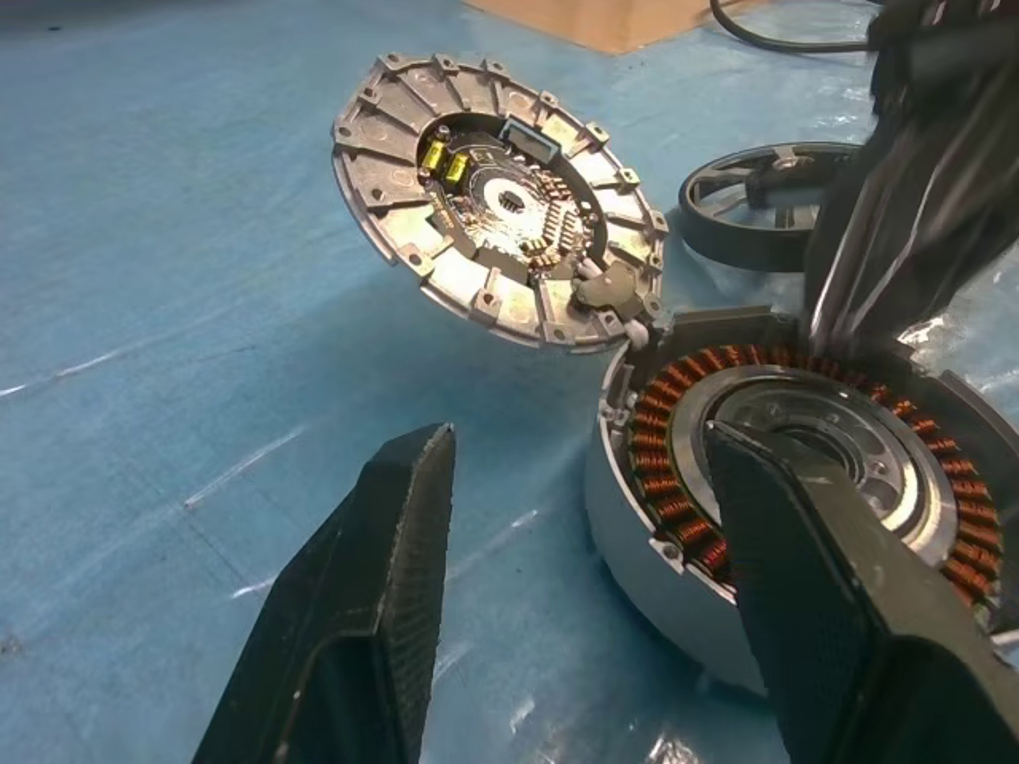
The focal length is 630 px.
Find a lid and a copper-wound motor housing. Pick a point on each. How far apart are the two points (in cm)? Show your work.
Lid: at (480, 187), depth ≈ 15.9 cm
Copper-wound motor housing: at (921, 444), depth ≈ 13.9 cm
Offset across the image ≈ 11.8 cm
Depth offset = 15.9 − 13.9 = 2.0 cm
Total distance = √(offset across the image² + depth offset²) = √(11.8² + 2.0²) = 12.0 cm
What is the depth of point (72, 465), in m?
0.15
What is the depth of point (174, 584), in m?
0.13
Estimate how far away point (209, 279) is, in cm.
20.6
